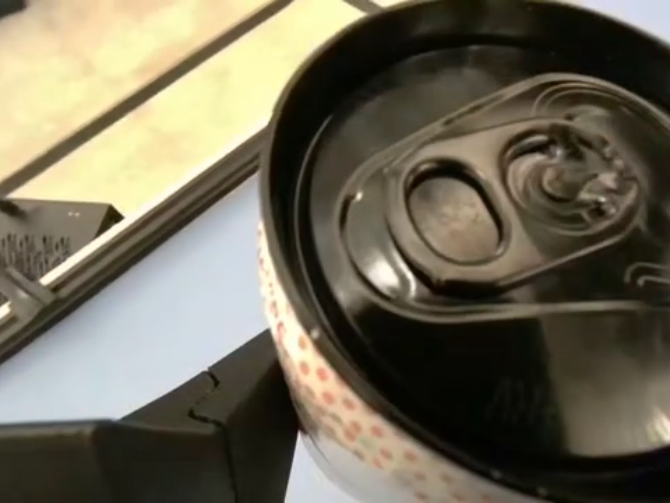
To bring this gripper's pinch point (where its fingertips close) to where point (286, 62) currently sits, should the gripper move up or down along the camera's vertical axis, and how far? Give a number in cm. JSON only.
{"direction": "up", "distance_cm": 73.4}

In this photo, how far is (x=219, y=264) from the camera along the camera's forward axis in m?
0.365

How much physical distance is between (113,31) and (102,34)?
0.048 metres

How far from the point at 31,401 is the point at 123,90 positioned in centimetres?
178.0

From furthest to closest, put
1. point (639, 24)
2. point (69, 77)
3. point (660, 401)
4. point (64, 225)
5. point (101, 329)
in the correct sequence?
point (69, 77) → point (64, 225) → point (639, 24) → point (101, 329) → point (660, 401)

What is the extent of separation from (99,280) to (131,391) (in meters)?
0.097

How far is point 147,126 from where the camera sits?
1704mm

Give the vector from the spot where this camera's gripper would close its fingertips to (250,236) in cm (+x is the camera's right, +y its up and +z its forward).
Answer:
(-8.9, 3.2, 26.7)

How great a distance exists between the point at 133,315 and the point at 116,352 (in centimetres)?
2.9

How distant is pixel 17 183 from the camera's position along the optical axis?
1.679 meters

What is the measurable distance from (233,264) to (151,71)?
1.772 metres

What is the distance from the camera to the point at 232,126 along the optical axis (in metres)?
1.626

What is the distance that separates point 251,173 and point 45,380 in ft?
0.709

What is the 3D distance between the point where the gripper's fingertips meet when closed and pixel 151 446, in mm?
72

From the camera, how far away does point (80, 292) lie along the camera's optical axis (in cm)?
36.2

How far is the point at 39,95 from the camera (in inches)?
75.17

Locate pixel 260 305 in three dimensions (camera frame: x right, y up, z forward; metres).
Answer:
(-0.054, -0.040, 0.342)

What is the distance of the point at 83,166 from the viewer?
1.665 metres

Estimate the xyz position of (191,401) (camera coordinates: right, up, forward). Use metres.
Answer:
(-0.020, -0.021, 0.067)

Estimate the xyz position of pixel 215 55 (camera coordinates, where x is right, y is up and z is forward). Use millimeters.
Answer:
(-464, 772, 1836)

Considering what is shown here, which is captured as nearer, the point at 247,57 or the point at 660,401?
the point at 660,401

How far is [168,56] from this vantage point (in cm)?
188.6

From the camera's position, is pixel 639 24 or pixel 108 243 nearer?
pixel 108 243

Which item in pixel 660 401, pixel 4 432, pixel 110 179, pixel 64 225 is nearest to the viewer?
pixel 4 432

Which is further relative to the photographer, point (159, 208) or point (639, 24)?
point (639, 24)

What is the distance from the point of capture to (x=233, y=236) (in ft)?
1.236

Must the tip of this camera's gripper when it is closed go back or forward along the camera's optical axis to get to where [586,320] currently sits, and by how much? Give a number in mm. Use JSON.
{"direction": "back", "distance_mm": 50}
